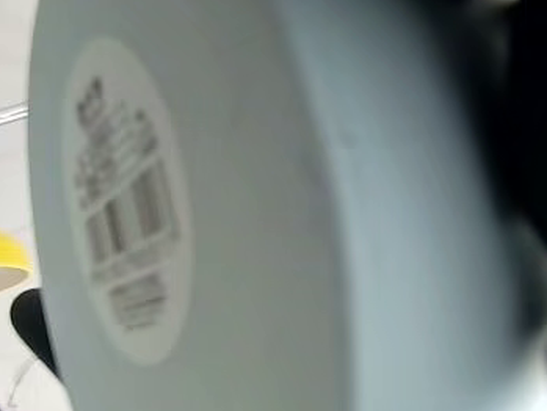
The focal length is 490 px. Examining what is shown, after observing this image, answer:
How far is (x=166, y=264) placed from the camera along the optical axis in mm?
76

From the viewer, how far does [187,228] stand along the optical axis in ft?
0.232

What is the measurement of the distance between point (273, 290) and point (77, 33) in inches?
2.07

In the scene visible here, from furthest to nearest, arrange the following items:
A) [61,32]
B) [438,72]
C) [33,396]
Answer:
1. [33,396]
2. [61,32]
3. [438,72]

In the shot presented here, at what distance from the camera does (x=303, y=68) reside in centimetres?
5.3

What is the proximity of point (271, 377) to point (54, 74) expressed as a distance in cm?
6.4

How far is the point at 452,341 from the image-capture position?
61 millimetres

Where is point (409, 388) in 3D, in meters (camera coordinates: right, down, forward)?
(0.017, 0.023, 0.059)

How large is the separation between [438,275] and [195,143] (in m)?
0.036

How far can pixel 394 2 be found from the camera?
0.059 meters

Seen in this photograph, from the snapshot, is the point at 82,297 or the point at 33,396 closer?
the point at 82,297

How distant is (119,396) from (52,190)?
4.0 cm

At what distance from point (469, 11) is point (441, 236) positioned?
0.030 m

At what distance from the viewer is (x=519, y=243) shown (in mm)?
62

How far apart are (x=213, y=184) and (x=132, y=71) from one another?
2.2 centimetres

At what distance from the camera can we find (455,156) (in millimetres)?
59

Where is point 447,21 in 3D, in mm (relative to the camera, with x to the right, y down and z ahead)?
(22, -24, 61)

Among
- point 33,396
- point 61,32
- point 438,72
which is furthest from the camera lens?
point 33,396

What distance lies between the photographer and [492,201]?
0.199 ft

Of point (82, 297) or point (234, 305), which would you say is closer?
point (234, 305)

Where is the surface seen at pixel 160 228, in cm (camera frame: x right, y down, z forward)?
(-1.7, 0.3, 7.6)

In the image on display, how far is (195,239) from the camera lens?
0.070 m

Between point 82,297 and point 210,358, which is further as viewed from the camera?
point 82,297
